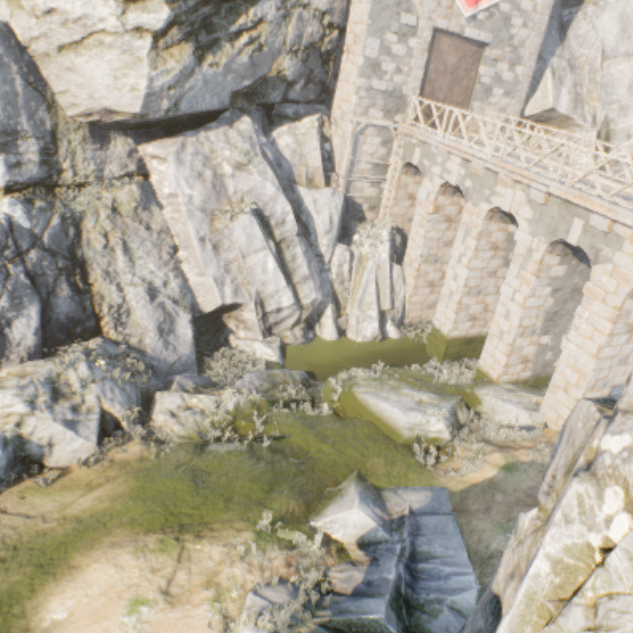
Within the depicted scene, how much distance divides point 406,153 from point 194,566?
16988 mm

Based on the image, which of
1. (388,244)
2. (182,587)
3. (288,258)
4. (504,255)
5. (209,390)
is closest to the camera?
(182,587)

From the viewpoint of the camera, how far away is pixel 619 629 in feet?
9.86

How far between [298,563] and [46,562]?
5.01m

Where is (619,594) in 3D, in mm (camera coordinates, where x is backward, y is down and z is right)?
(-3090, 1733, 1906)

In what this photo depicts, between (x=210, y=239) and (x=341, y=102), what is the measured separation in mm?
8345

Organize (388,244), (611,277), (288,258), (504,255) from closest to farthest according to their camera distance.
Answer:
(611,277) < (504,255) < (288,258) < (388,244)

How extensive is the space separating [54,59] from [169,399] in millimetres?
11294

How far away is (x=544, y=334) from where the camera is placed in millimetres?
16683

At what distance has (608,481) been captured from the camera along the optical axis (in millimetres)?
3716

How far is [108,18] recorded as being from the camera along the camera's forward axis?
622 inches

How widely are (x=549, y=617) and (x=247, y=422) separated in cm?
1194

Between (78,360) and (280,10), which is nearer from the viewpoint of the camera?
(78,360)

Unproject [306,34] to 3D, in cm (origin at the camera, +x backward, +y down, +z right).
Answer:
(-1931, -1106, -35)

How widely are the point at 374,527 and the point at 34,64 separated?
1697 centimetres

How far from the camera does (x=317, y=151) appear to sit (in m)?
21.0

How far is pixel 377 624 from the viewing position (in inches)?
364

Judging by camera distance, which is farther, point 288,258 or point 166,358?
point 288,258

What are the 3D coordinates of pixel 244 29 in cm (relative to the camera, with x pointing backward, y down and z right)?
(-1761, -1009, -246)

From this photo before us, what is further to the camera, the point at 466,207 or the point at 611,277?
the point at 466,207

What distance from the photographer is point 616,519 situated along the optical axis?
3.43 meters

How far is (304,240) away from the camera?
1997 cm

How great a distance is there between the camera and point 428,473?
13.2 metres
